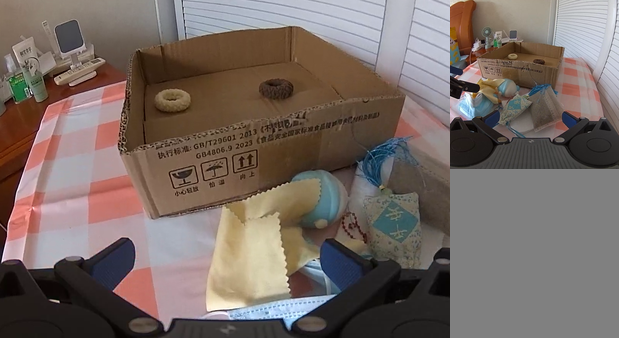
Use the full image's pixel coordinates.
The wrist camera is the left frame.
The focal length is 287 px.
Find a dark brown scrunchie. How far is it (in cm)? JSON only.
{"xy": [275, 89], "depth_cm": 32.4}
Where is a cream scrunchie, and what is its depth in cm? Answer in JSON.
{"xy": [172, 100], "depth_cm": 32.8}
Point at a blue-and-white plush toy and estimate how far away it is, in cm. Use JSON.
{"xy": [323, 199], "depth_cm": 20.0}
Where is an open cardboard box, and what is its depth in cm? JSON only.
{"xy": [250, 169], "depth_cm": 22.9}
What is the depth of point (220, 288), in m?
0.180
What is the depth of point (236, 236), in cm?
19.5
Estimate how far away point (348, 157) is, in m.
0.253
